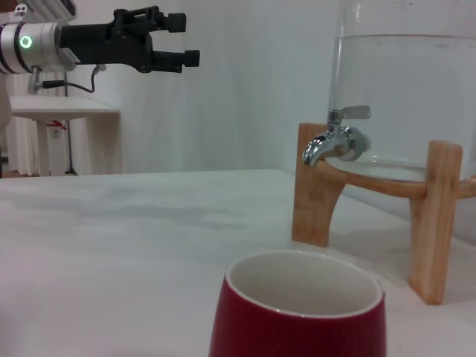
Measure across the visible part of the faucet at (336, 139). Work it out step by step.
Actual size ≈ 4.8 cm
Edges: (333, 109), (339, 158)
Size in the image = √((339 − 333)² + (158 − 109)²) = 49 px
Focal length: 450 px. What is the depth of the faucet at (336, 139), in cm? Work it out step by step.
Distance from the camera = focal length × actual size / size in the image = 450 × 4.8 / 49 = 44.1 cm
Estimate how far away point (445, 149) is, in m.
0.38
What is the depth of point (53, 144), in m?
2.40
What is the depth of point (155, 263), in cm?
45.7
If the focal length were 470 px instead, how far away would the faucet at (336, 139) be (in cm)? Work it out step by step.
Distance from the camera = focal length × actual size / size in the image = 470 × 4.8 / 49 = 46.0 cm
